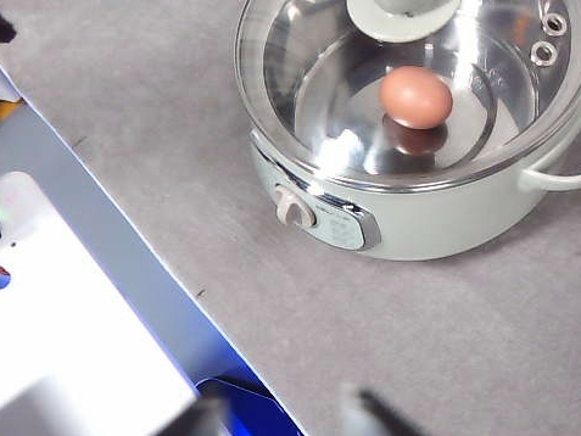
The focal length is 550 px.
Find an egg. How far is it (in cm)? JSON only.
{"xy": [415, 98], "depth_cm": 41.6}
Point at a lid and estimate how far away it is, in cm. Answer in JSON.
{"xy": [515, 61], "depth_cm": 41.6}
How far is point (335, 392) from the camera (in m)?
0.436
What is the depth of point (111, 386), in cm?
46.3
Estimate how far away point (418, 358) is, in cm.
43.1
